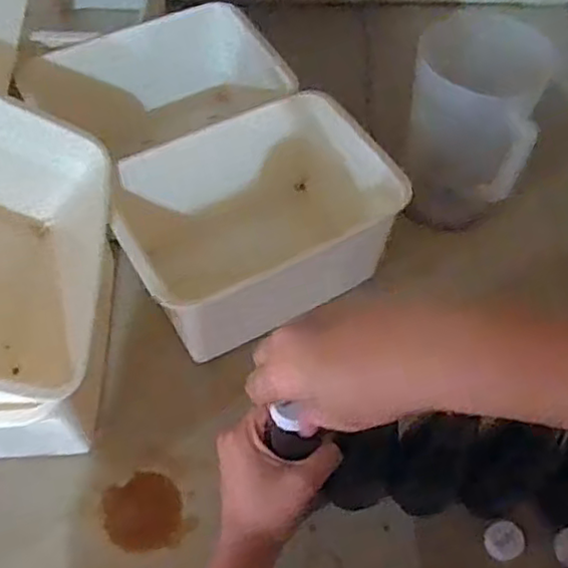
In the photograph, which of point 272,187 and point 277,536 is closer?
point 277,536

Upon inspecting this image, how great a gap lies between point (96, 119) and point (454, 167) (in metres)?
0.440

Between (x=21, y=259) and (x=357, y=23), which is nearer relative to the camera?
(x=21, y=259)

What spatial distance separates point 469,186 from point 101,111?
45.5 cm

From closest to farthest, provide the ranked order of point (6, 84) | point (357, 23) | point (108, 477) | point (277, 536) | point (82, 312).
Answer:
1. point (277, 536)
2. point (82, 312)
3. point (108, 477)
4. point (6, 84)
5. point (357, 23)

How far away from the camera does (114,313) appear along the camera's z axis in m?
0.709

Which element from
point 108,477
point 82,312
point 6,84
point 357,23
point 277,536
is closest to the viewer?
point 277,536

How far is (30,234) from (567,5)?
855 mm

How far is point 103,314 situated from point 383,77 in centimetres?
53.4

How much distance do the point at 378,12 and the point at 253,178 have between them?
423mm

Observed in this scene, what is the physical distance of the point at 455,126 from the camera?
682 mm

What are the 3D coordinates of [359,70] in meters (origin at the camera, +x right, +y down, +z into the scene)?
(0.109, -0.308, 0.963)

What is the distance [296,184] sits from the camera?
2.500ft

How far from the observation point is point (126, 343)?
697 millimetres

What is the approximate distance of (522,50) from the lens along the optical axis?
0.644 meters

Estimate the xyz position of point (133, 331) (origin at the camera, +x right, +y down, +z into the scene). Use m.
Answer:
(-0.160, 0.050, 0.705)

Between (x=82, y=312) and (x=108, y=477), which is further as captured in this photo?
(x=108, y=477)

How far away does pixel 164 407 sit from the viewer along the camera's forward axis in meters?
0.673

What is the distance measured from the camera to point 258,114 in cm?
72.5

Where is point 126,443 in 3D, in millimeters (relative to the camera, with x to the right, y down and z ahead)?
(-153, 154, 646)

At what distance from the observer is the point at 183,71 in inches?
33.01

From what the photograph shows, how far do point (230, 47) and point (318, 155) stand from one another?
19.9cm

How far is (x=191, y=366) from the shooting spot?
2.282 feet
